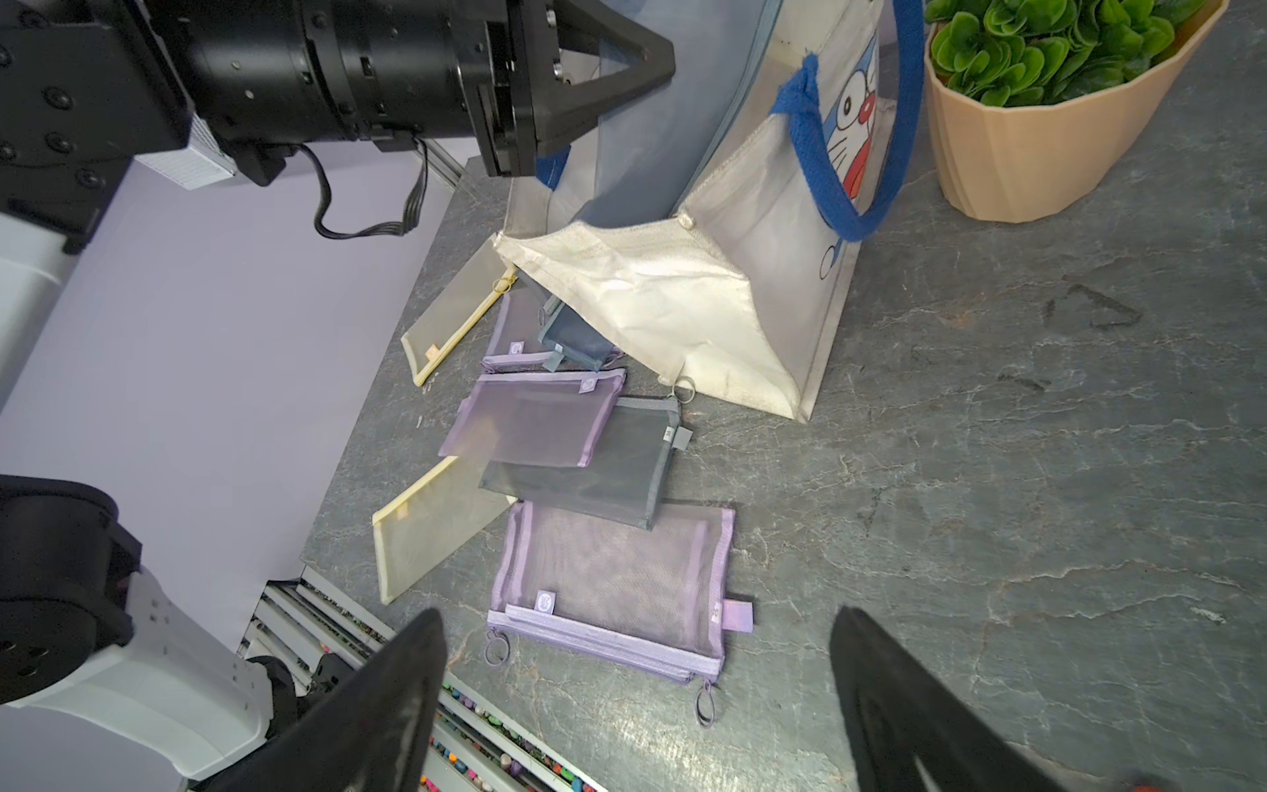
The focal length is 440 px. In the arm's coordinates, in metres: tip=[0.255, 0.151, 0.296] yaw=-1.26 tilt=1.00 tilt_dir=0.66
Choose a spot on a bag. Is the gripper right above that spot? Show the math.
Bag: at (714, 290)
Going straight down, the gripper lands at: (824, 624)
Error right in the image ≈ -0.011 m
Error up in the image ≈ 0.167 m
Image right, in the arm's axes = (cos(yaw), sin(yaw)) = (cos(-1.26), sin(-1.26)) = (0.306, -0.952)
Image up, in the arm's axes = (-sin(yaw), cos(yaw)) = (0.952, 0.306)
Move = error right × image right + error up × image up = -0.011 × (0.306, -0.952) + 0.167 × (0.952, 0.306) = (0.156, 0.062) m
Goal = tip + move = (0.255, 0.151) + (0.156, 0.062) = (0.411, 0.213) m
Length of the move = √(0.156² + 0.062²) = 0.168 m
Lined up (within 0.02 m)? 0.168 ≥ 0.02, so no
